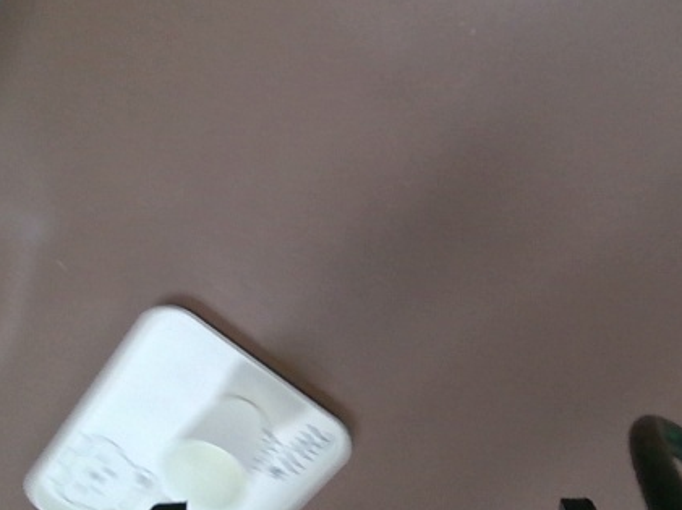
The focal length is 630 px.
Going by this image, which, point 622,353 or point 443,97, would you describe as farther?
point 622,353

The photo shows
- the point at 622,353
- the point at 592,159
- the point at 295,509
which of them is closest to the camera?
the point at 592,159

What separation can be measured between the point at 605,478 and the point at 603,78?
35.3 centimetres

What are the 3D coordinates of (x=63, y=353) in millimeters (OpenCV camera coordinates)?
(-259, 94, 618)

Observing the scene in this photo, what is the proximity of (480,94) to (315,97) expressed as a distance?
12.3 centimetres

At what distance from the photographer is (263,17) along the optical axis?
1.541ft

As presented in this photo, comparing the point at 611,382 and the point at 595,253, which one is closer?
the point at 595,253

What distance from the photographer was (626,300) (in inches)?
18.92

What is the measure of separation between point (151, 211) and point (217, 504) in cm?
24.9

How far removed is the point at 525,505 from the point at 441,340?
0.629 feet

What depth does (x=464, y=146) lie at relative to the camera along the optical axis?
0.469 m

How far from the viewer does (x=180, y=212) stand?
54.0 cm

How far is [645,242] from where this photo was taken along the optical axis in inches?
18.18

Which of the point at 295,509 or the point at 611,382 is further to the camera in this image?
the point at 295,509

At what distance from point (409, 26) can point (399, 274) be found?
191 mm

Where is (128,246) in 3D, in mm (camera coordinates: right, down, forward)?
(-180, -6, 562)

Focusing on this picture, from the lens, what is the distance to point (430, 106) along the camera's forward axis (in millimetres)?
464

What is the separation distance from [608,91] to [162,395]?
469 mm

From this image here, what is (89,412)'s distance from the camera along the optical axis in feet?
2.076

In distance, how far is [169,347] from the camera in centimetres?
58.4

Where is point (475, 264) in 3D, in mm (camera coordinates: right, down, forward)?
(109, 8, 499)

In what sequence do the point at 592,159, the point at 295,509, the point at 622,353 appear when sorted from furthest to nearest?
the point at 295,509, the point at 622,353, the point at 592,159

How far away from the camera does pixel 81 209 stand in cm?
55.9
